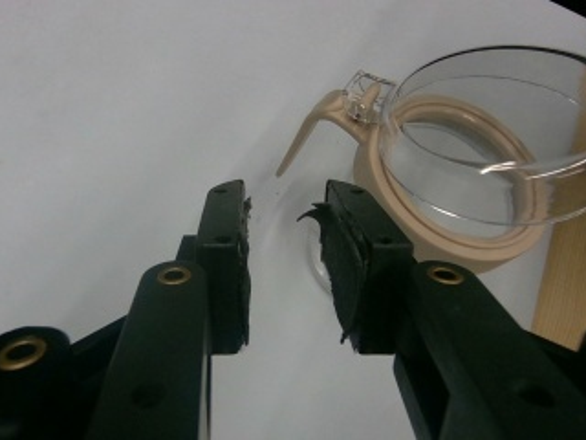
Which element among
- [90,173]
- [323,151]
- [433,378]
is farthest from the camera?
[323,151]

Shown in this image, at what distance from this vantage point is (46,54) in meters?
0.25

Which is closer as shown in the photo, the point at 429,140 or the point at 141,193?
the point at 429,140

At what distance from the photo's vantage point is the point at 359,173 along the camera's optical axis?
166 millimetres

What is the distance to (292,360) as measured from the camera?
8.19 inches

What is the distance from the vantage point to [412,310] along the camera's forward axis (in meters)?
0.08

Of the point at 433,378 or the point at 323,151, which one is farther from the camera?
the point at 323,151

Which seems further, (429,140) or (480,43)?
(480,43)

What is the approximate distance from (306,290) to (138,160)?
0.13 m

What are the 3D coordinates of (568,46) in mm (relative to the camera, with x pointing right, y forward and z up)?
(272, 419, 172)

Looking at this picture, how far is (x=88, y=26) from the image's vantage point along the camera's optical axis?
0.27 metres

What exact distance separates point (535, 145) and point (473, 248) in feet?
0.21

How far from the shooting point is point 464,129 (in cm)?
18.9

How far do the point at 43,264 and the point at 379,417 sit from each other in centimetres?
19.0

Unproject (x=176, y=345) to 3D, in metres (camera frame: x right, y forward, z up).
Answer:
(-0.018, 0.059, -0.019)

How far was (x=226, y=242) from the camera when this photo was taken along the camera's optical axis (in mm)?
82

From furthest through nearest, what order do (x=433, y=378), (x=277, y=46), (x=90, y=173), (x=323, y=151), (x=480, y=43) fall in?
(x=480, y=43) → (x=277, y=46) → (x=323, y=151) → (x=90, y=173) → (x=433, y=378)

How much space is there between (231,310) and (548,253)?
0.29m

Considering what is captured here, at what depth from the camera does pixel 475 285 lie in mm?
76

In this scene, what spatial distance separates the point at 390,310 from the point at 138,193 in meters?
0.18

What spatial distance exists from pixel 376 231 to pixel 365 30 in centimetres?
31.7

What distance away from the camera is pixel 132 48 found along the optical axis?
0.901 ft

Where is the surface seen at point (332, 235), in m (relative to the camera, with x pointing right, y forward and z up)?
(0.010, 0.103, -0.004)
